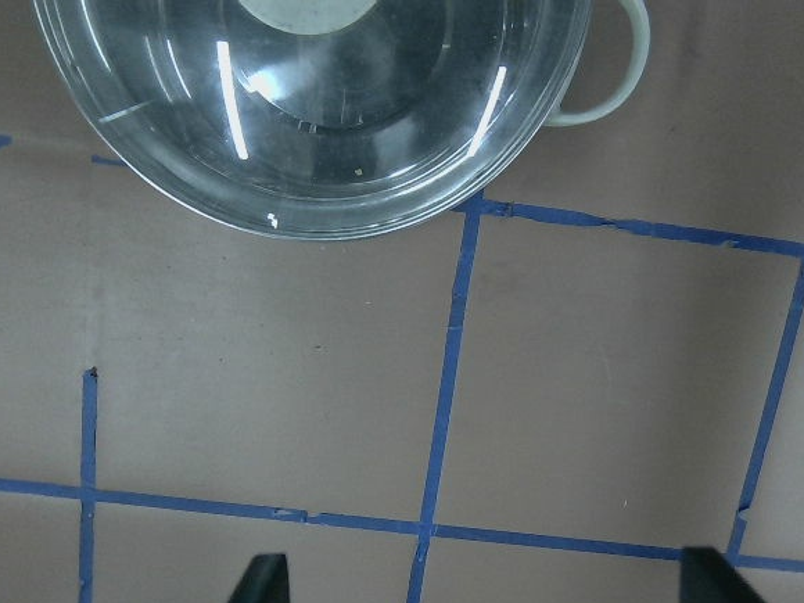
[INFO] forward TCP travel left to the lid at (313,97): 0.24 m
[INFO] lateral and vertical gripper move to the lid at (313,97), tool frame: left 0.08 m and up 0.18 m
